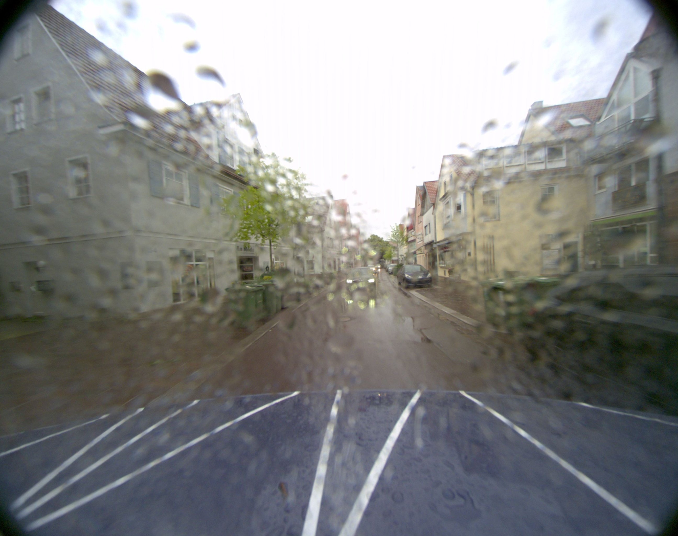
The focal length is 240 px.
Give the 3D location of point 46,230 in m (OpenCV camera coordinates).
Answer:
(-10.65, -1.43, 8.62)

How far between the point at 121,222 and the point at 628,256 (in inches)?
923

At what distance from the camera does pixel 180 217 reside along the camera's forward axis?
943 cm

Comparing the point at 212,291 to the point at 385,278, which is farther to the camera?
the point at 385,278

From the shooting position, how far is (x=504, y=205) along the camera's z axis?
1479 centimetres

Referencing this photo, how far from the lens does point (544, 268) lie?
14.4 meters

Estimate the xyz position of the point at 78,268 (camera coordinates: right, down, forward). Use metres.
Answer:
(-9.23, -0.09, 8.41)

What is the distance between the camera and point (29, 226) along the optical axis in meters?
8.87

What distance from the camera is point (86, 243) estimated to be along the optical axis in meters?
8.21

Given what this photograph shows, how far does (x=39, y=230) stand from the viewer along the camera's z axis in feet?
28.6

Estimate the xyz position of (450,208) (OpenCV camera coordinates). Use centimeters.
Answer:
(783, -438, 1693)

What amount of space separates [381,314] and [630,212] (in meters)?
13.8

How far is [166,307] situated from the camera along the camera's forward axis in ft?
28.9

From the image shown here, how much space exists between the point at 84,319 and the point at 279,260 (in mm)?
10085

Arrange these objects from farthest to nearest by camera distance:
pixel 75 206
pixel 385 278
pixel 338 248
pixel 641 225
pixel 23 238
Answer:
pixel 338 248
pixel 385 278
pixel 641 225
pixel 23 238
pixel 75 206

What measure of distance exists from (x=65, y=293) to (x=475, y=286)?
1975 centimetres

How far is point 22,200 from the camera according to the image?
29.9 ft

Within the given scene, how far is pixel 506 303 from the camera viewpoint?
4.95m

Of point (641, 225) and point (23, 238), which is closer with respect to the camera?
point (23, 238)

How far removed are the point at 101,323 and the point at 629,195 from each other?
896 inches

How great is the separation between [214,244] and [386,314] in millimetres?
8470

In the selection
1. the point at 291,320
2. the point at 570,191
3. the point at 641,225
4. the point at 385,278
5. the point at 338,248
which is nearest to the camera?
the point at 291,320
